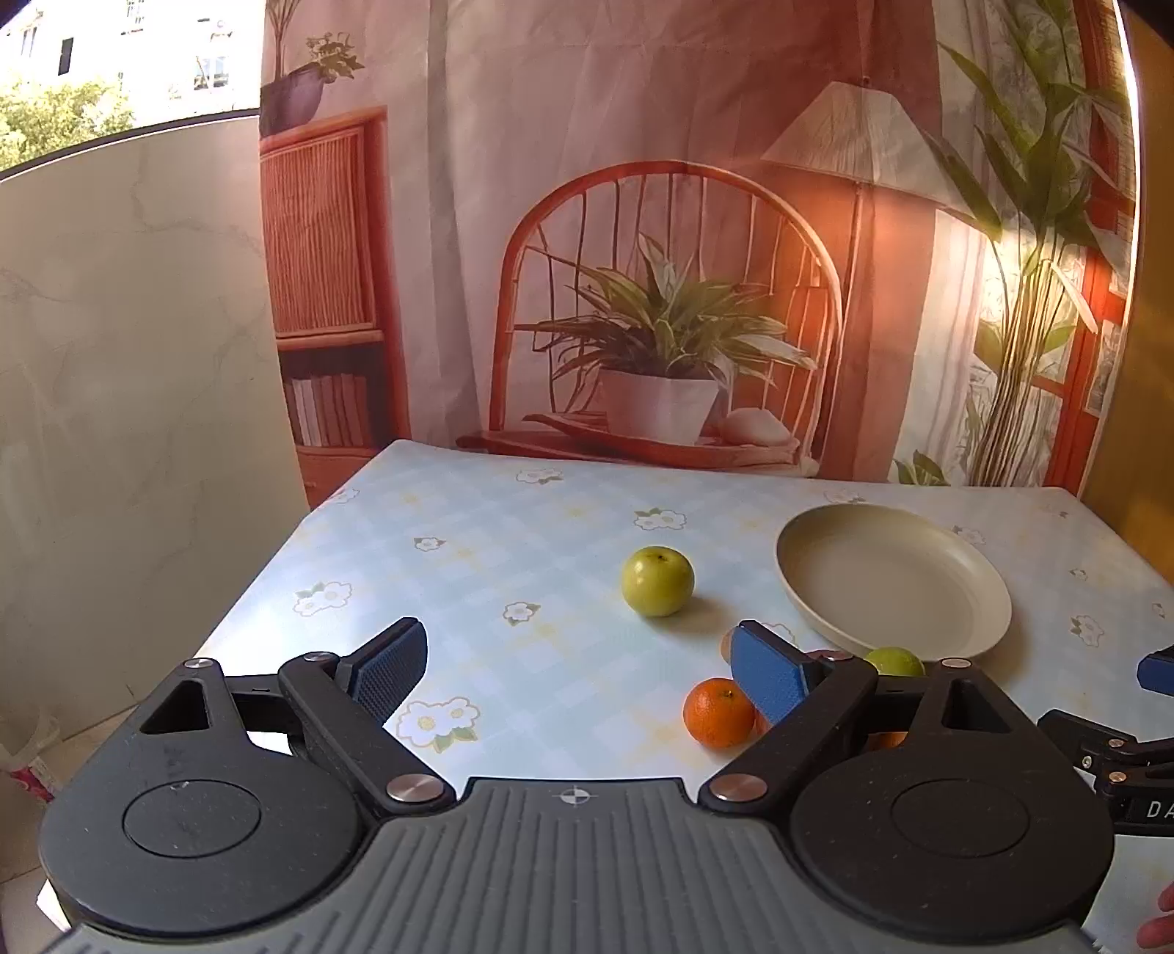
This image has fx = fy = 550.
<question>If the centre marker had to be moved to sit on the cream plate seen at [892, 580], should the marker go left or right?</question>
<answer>right</answer>
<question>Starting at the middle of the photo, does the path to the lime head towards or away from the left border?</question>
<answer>away from</answer>
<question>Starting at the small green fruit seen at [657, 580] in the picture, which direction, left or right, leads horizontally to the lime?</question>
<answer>right</answer>
